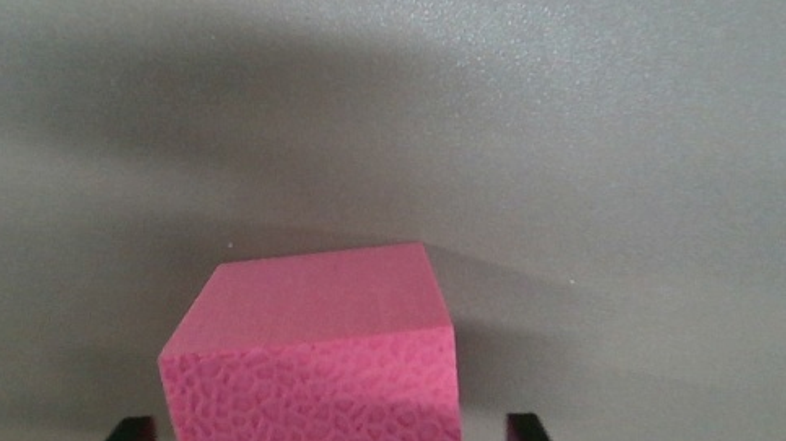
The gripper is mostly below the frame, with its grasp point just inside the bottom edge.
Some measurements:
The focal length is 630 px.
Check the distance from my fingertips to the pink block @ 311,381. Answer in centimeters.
4.3
